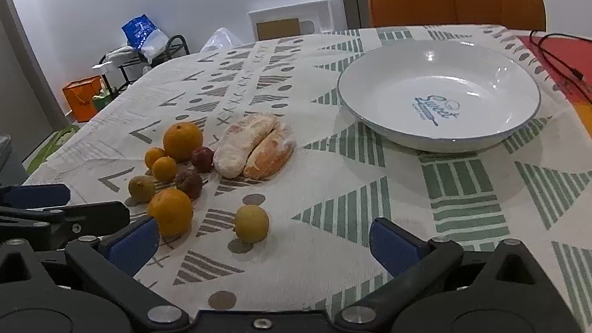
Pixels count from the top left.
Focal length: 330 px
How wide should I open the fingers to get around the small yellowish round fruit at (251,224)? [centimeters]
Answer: 2.4 centimetres
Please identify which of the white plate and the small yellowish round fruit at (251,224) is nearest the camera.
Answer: the small yellowish round fruit
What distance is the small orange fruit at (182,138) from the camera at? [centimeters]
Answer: 32.9 centimetres
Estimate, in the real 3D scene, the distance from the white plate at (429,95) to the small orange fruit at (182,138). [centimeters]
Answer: 26.1 centimetres
